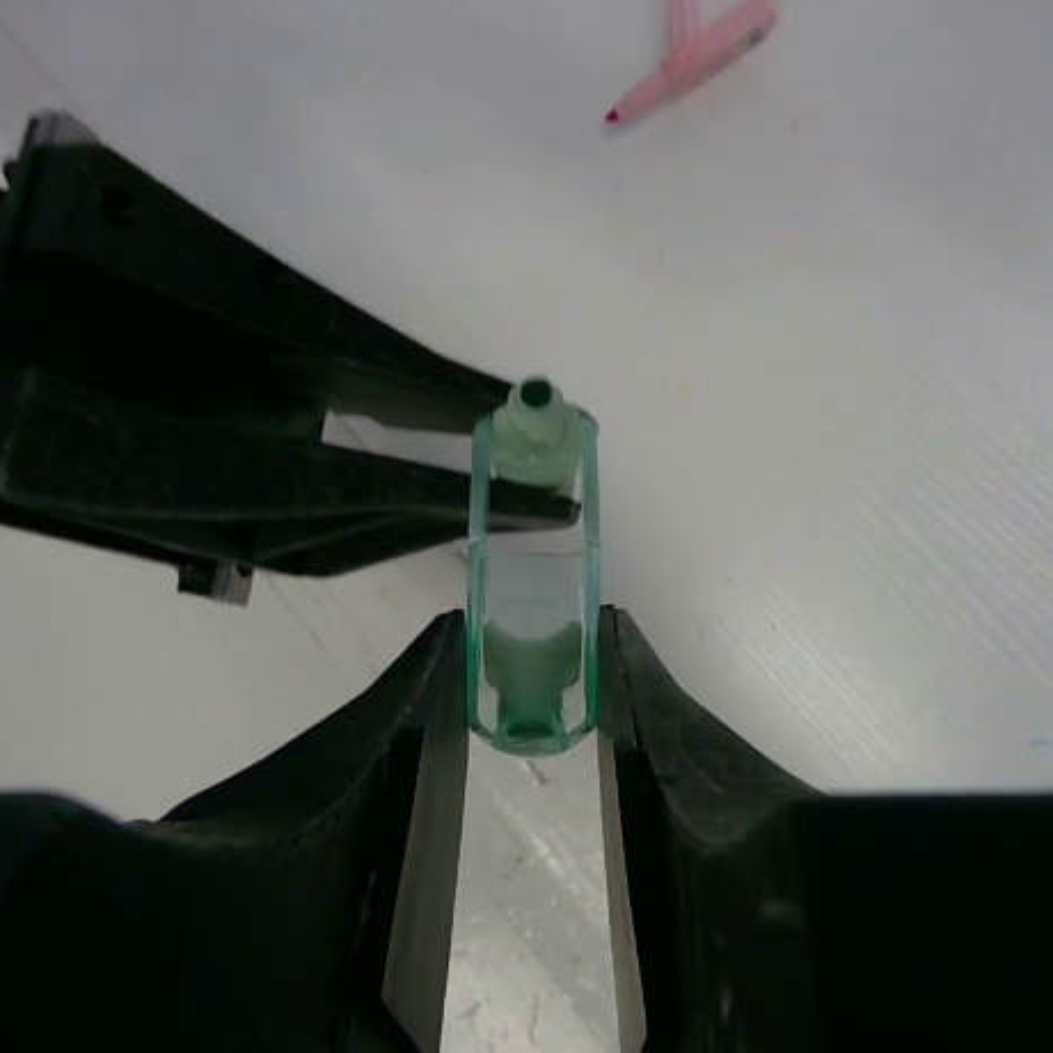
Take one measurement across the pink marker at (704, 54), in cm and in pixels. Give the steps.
True size ≈ 8.1 cm
Edges: (610, 122), (774, 5)
Apparent size = √((774 - 610)² + (122 - 5)²) = 201 px
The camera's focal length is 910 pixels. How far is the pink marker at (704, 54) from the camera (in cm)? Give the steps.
Depth = focal length × true size / apparent size = 910 × 8.1 / 201 = 36.7 cm
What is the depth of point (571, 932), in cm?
47.4
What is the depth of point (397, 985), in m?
0.081
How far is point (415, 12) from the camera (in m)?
0.440
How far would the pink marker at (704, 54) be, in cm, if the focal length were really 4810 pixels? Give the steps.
Depth = focal length × true size / apparent size = 4810 × 8.1 / 201 = 193.8 cm
